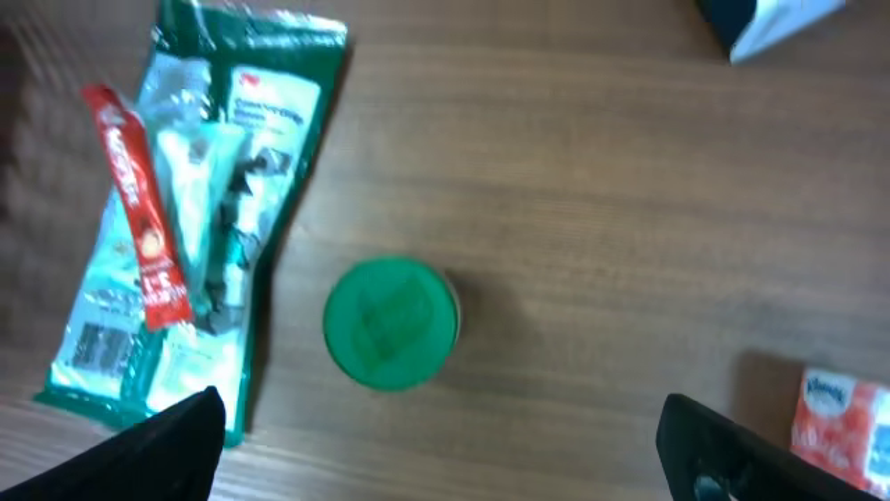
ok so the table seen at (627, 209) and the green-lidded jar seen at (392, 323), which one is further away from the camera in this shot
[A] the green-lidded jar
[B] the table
[B] the table
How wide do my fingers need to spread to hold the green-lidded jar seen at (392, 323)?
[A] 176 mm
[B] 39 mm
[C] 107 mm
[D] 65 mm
[D] 65 mm
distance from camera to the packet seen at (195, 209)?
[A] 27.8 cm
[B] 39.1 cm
[A] 27.8 cm
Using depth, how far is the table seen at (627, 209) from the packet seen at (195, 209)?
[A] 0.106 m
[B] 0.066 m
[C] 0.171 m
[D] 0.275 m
[D] 0.275 m
